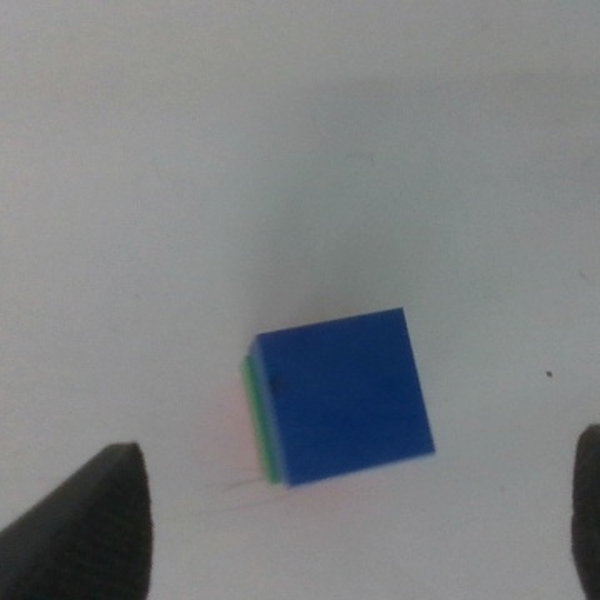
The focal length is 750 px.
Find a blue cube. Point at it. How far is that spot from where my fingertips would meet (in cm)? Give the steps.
Where the fingertips would meet: at (378, 485), depth ≈ 11.9 cm
Blue cube: at (334, 384), depth ≈ 24.8 cm
Forward = object depth - fingertip depth = 24.8 - 11.9 = 12.9 cm
Right of the fingertips ≈ -1.1 cm
Down from the fingertips ≈ -0.2 cm
Straight-line distance = √(forward² + right² + down²) = √(12.9² + (-1.1)² + (-0.2)²) = 12.9 cm
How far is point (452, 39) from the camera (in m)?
0.436
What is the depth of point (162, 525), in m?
0.362
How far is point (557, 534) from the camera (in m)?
0.393
